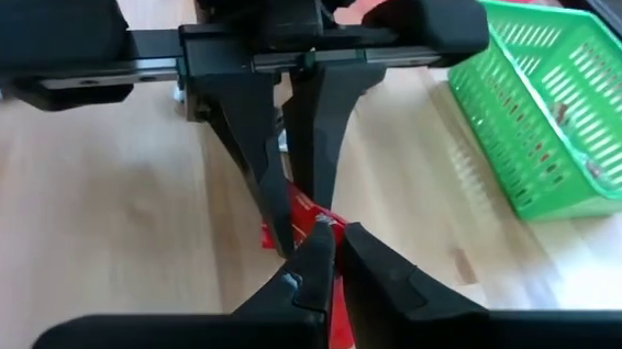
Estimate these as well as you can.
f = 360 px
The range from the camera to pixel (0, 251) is 0.14 meters.
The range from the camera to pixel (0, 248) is 0.14 meters.
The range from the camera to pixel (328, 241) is 0.09 meters.
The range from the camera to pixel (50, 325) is 0.13 meters.
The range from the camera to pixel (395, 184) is 0.21 meters.
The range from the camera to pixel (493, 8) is 0.24 meters.
